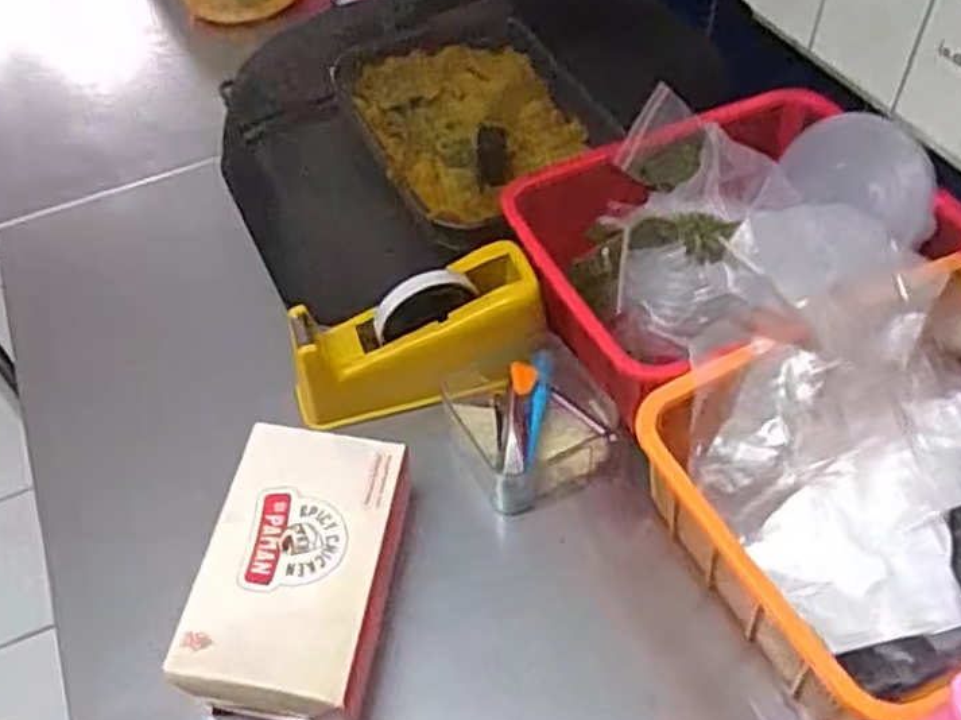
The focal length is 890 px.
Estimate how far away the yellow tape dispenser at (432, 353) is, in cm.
67.1
